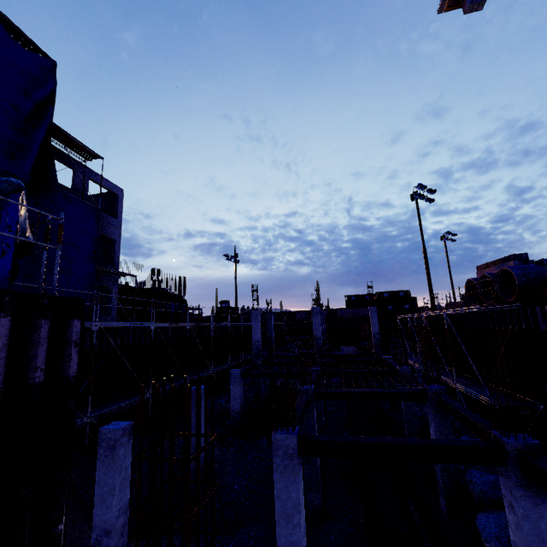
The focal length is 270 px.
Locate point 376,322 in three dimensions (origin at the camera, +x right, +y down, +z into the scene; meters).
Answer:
(9.51, 4.54, 25.27)

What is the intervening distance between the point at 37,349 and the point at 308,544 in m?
11.2

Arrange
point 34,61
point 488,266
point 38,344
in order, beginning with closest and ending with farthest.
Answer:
point 38,344 → point 34,61 → point 488,266

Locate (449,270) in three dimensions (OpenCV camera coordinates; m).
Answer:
(25.09, -0.43, 38.88)

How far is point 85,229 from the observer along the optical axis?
17812 mm

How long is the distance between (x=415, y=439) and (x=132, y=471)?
12.3m

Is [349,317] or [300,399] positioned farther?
[349,317]

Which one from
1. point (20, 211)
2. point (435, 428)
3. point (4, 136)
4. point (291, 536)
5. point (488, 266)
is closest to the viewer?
point (20, 211)

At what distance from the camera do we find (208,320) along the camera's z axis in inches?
1152

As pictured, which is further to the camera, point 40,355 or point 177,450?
point 177,450

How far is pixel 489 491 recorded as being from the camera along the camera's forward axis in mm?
8727

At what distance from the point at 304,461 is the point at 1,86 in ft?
73.3

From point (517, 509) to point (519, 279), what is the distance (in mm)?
10369

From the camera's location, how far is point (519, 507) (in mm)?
5453

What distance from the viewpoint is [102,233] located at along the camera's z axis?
2123 cm

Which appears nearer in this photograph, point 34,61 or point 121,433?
point 121,433

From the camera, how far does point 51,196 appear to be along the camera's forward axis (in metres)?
15.7

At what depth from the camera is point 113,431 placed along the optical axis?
7.61m

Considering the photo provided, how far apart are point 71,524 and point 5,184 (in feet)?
34.9

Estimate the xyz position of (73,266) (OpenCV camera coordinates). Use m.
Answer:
(-12.20, -0.44, 16.72)

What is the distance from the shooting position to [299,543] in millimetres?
6164

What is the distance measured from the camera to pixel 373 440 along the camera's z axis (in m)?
6.39

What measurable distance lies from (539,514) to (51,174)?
2250 centimetres
